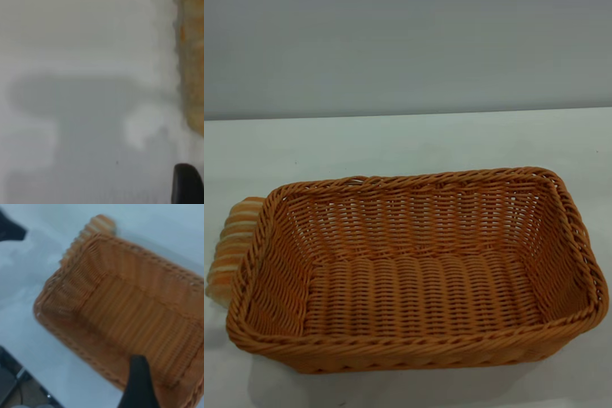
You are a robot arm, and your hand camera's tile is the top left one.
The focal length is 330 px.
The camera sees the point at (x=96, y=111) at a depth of 0.248 meters.
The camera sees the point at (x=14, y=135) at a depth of 0.241 meters.
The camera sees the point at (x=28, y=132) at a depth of 0.243 meters.
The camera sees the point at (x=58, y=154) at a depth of 0.243 meters.
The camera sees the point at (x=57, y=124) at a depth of 0.245 meters.
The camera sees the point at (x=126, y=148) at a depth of 0.248 meters.
